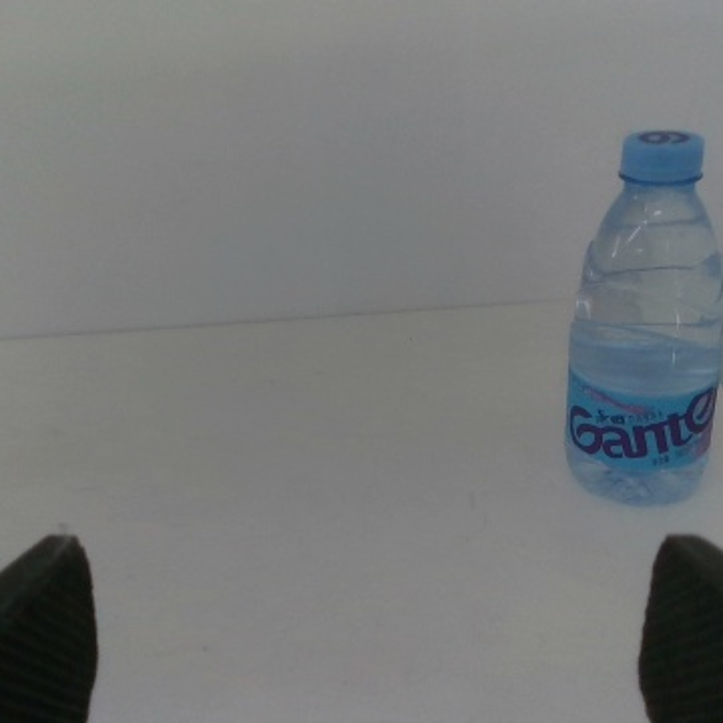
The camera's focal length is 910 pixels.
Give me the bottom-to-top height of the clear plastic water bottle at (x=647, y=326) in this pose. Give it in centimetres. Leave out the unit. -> 15.4
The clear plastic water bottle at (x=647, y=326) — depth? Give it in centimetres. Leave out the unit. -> 37.7
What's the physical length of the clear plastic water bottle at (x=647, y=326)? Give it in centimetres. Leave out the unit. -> 16.0
